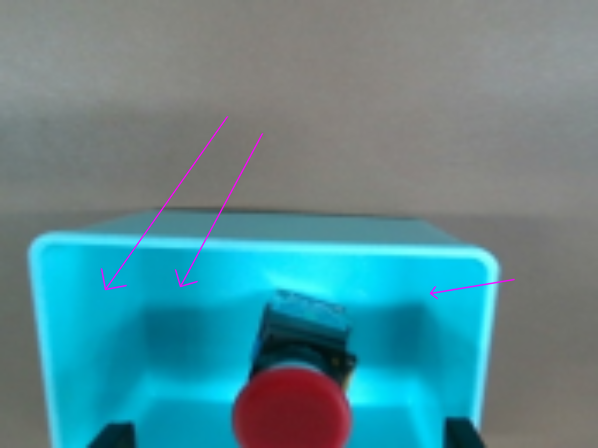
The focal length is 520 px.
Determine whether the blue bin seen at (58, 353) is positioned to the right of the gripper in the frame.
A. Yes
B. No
B.
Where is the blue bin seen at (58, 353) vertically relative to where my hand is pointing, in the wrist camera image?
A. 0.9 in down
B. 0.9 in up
B.
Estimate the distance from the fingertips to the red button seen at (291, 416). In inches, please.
0.4 in
